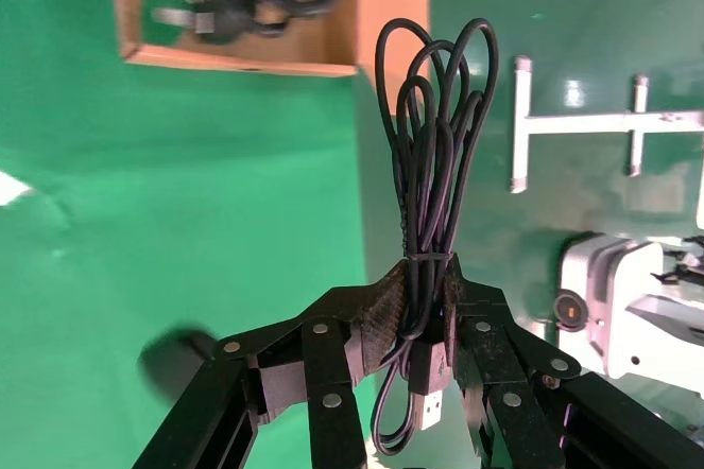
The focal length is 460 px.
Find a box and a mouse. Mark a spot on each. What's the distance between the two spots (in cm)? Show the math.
Box: pixel (261, 57), depth ≈ 37.5 cm
Mouse: pixel (171, 361), depth ≈ 38.1 cm
Gap in the image plane ≈ 26.0 cm
Depth gap = 38.1 - 37.5 = 0.6 cm
Straight-line distance = √(gap in the image plane² + depth gap²) = √(26.0² + 0.6²) = 26.0 cm
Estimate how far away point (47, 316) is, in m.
0.33
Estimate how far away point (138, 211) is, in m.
0.35
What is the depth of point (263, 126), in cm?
39.4
